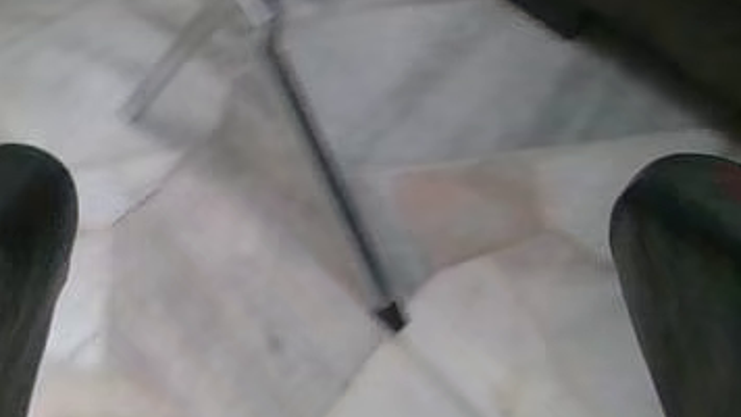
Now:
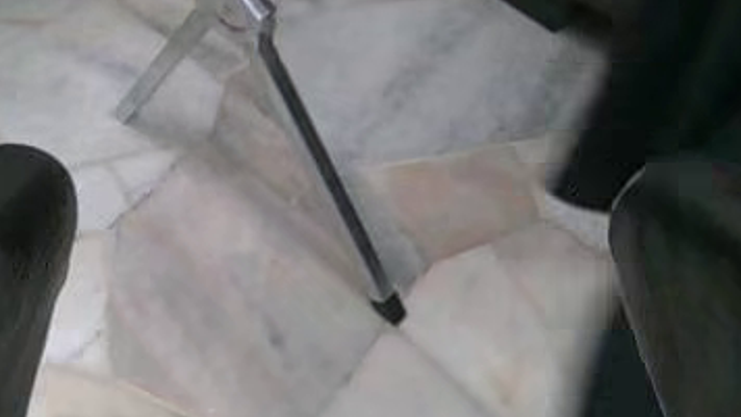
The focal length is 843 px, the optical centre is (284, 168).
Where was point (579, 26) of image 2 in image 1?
[591, 34]
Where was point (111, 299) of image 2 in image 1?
[110, 299]
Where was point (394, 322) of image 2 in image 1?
[395, 329]
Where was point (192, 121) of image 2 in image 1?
[197, 122]
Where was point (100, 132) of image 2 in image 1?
[105, 131]
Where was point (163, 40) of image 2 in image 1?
[170, 40]
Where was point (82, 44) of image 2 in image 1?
[89, 42]
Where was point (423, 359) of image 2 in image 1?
[423, 368]
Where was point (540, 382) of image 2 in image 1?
[541, 395]
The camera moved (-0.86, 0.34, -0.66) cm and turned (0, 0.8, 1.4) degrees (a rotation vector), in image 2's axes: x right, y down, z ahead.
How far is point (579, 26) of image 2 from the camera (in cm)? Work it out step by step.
In image 1: (591, 34)
Lens distortion: small
Corrected for the turn = (591, 34) rotated by (0, -0.8, -1.4) degrees = (574, 27)
Disparity in x = 574 - 579 = -5 px, too small to triangulate
Depth by eye ≈ 107.3 cm
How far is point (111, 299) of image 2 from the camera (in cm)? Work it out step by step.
In image 1: (110, 299)
Lens distortion: small
Corrected for the turn = (110, 299) rotated by (0, -0.8, -1.4) degrees = (101, 304)
Disparity in x = 101 - 111 = -10 px
Pixels from centre = 101 - 284 = -183 px
Depth = (focal length * move right - pixels from centre * move ahead) / disparity = (843 * (-0.86) - (-183) * (-0.66)) / (-10) = (-724.98 - 120.78) / (-10) = -845.76 / (-10) = 84.6 cm
